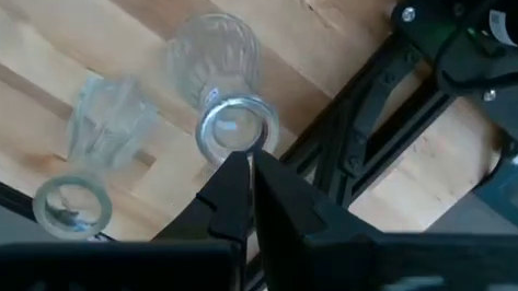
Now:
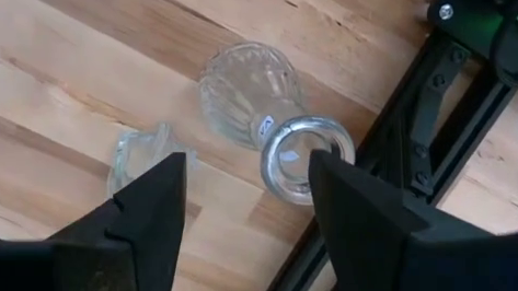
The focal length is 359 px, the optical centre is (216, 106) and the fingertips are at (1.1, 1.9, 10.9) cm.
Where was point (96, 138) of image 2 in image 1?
[62, 80]
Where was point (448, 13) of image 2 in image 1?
[410, 16]
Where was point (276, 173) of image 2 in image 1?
[208, 139]
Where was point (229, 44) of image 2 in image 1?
[202, 10]
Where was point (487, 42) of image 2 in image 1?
[437, 48]
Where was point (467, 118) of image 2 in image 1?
[408, 116]
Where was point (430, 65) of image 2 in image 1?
[385, 61]
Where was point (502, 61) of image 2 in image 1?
[445, 68]
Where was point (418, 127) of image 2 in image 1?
[363, 116]
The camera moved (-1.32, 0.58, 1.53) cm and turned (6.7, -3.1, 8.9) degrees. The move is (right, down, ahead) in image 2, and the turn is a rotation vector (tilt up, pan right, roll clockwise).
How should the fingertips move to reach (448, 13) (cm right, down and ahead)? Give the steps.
Match in image 1: (410, 16)
Lens distortion: small
Corrected for the turn = (410, 16) rotated by (-6.7, 3.1, -8.9) degrees = (417, 27)
Shift in x = 417 − 448 = -31 px
Pixels from centre = 417 − 216 = 201 px
Depth = (focal length × move right − pixels from centre × move ahead) / shift = (359 × (-1.32) − 201 × 1.53) / (-31) = (-473.88 − 307.53) / (-31) = -781.41 / (-31) = 25.2 cm
Right of the camera ≈ 16.5 cm
Down from the camera ≈ -6.6 cm
From the fingertips = (right, down, depth) − fingertips = (16.5, -6.6, 25.2) − (1.1, 1.9, 10.9) = (15.4, -8.5, 14.3) cm
Between the fingers? no
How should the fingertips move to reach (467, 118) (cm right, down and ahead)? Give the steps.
Match in image 1: (408, 116)
Lens distortion: small
Corrected for the turn = (408, 116) rotated by (-6.7, 3.1, -8.9) degrees = (437, 127)
Shift in x = 437 − 467 = -30 px
Pixels from centre = 437 − 216 = 221 px
Depth = (focal length × move right − pixels from centre × move ahead) / shift = (359 × (-1.32) − 221 × 1.53) / (-30) = (-473.88 − 338.13) / (-30) = -812.01 / (-30) = 27.1 cm
Right of the camera ≈ 19.2 cm
Down from the camera ≈ 1.0 cm
From the fingertips = (right, down, depth) − fingertips = (19.2, 1.0, 27.1) − (1.1, 1.9, 10.9) = (18.1, -0.9, 16.2) cm
Between the fingers? no
